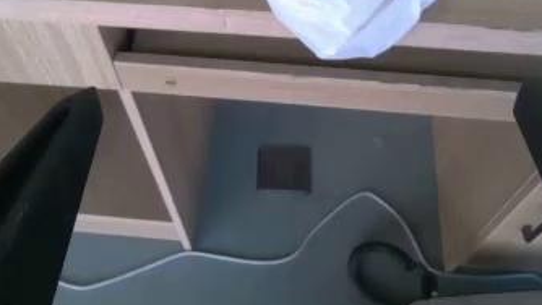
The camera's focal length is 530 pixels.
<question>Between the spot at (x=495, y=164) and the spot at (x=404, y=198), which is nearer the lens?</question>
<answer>spot at (x=495, y=164)</answer>
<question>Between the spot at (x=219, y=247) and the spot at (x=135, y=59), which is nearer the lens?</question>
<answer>spot at (x=135, y=59)</answer>
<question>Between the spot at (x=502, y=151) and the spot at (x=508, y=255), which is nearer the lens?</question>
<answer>spot at (x=502, y=151)</answer>
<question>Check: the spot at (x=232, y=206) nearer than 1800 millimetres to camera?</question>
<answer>yes</answer>
